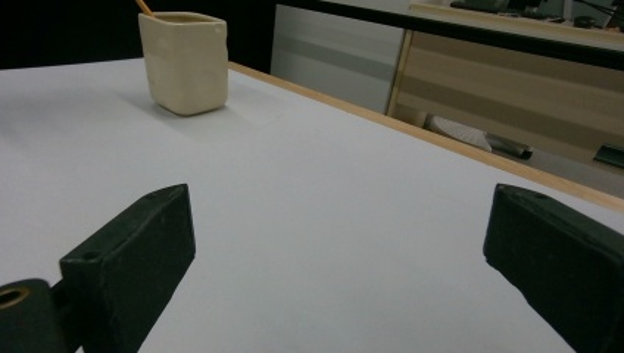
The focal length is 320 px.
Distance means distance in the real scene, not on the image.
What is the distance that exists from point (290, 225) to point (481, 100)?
1.320 metres

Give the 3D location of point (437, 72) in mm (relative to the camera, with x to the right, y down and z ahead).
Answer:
(542, -442, 1366)

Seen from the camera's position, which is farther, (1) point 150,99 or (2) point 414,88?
(2) point 414,88

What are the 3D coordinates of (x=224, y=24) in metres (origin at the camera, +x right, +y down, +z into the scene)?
(-0.101, -0.177, 0.371)

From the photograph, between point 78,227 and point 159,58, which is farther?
point 159,58

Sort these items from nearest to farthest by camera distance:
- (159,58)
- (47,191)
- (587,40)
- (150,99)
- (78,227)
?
(78,227) < (47,191) < (159,58) < (150,99) < (587,40)

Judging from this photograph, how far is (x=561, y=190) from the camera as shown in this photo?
0.372m

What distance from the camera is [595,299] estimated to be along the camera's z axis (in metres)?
0.061

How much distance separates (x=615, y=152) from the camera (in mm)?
1103

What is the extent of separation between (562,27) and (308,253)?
127.8 centimetres

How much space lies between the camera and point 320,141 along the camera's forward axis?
379mm

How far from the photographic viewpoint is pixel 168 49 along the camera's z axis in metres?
0.347

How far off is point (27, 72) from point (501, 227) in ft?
2.049

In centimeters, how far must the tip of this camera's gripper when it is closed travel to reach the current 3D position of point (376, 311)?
11.0

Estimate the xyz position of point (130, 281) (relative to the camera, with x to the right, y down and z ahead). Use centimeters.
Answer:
(-3.6, 2.1, 6.3)

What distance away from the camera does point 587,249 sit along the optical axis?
0.202 feet

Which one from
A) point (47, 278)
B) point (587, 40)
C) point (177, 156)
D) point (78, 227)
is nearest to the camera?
point (47, 278)

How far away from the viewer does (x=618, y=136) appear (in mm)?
1078

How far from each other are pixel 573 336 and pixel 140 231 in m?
0.093

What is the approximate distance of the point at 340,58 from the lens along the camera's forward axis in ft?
5.146

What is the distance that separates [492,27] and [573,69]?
304 mm

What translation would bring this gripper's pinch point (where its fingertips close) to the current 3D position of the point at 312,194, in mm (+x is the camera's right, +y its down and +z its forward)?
(-8, 10, 172)

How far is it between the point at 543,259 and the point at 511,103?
4.624 feet

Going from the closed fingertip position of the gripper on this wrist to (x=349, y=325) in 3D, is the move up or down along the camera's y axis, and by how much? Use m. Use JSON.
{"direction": "down", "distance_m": 0.077}

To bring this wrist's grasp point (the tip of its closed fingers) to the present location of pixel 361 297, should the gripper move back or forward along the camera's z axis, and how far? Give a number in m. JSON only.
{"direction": "forward", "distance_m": 0.083}

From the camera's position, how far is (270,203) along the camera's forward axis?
267 mm

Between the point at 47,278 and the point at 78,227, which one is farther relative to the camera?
the point at 78,227
